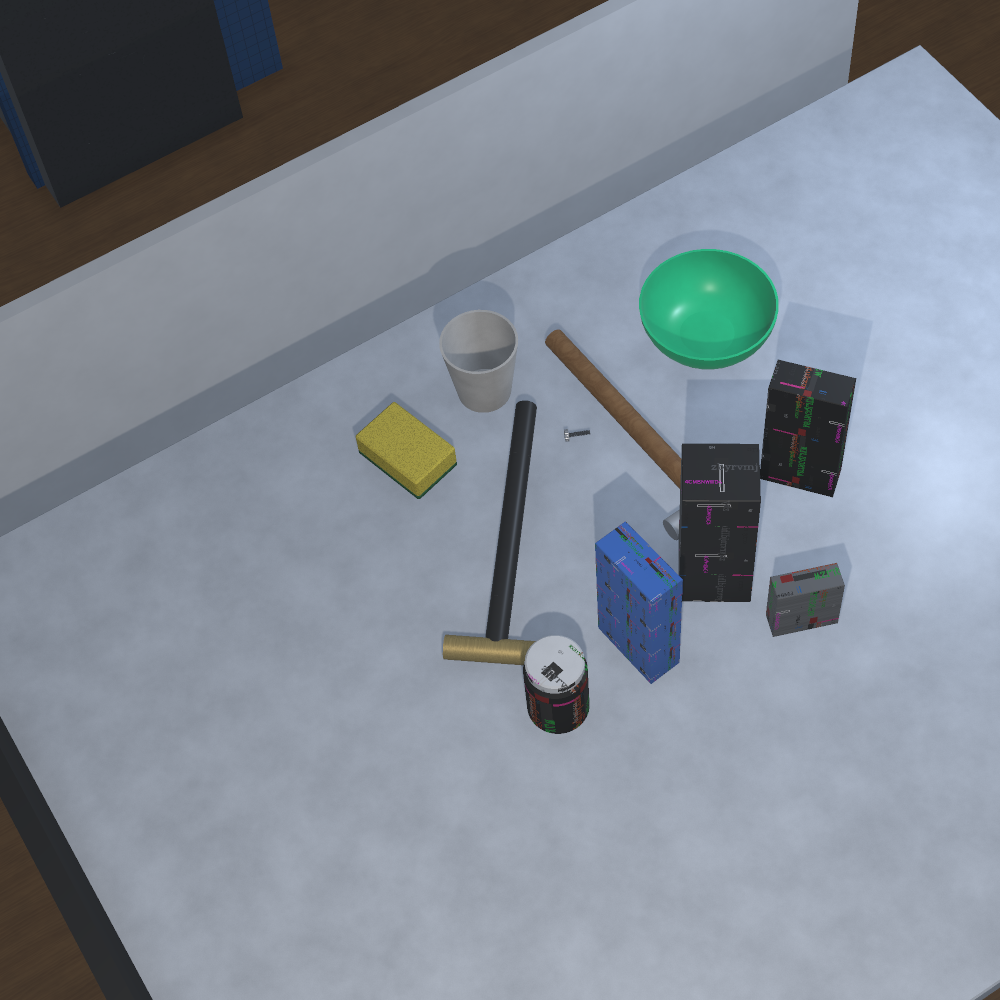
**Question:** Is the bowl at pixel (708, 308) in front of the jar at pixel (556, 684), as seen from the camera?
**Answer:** no

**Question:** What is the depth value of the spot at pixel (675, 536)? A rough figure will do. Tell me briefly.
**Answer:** Estimated at 2.1 m.

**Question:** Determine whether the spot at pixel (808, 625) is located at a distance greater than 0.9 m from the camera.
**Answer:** yes

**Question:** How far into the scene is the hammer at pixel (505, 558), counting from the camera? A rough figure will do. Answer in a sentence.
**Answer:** I'd say 2.1 m.

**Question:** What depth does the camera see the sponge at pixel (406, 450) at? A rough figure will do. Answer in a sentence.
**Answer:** The sponge at pixel (406, 450) sits about 2.2 m away.

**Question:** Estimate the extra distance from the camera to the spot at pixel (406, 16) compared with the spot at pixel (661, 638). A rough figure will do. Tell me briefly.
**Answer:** 1.6 m, approximately.

